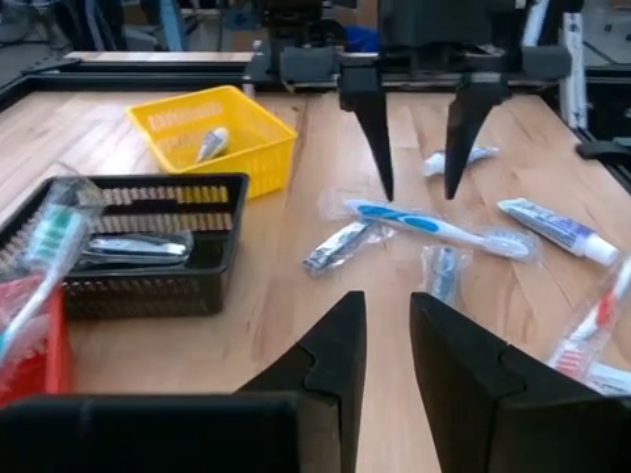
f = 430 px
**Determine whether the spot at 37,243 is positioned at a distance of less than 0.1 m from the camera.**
No.

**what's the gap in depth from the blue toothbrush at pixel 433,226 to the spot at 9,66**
Approximately 2.707 m.

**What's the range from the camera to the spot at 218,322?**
Around 0.287 m.

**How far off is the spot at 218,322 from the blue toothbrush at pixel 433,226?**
About 0.182 m, straight-line.

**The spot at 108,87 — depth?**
That's 0.619 m.

